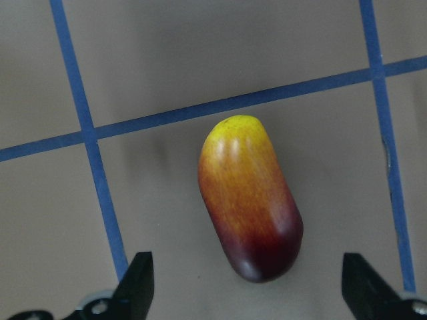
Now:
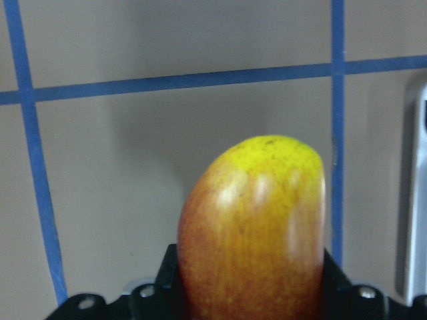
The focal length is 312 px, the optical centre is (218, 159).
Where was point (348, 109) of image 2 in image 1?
[394, 110]
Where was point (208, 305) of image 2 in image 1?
moved
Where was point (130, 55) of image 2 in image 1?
[178, 87]
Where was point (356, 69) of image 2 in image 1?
[396, 69]
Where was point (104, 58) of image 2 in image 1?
[155, 92]
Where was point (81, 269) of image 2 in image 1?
hidden
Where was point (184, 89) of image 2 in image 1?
[230, 111]
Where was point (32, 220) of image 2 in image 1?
[101, 250]
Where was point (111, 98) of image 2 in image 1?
[164, 128]
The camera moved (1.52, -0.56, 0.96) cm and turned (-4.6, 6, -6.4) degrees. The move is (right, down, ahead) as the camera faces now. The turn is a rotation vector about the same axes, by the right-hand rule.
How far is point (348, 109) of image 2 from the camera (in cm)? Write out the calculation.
In image 1: (394, 110)
Lens distortion: small
Corrected for the turn = (394, 110) rotated by (4.6, -6, 6.4) degrees = (361, 105)
Disparity in x = 361 - 348 = 13 px
Pixels from centre = 361 - 218 = 143 px
Depth = (focal length * move right - pixels from centre * move ahead) / disparity = (312 * 1.52 - 143 * 0.96) / 13 = (474.24 - 137.28) / 13 = 336.96 / 13 = 25.9 cm
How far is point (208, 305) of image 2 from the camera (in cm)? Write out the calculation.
In image 1: it moved, so can't triangulate
Estimated depth: about 12.0 cm
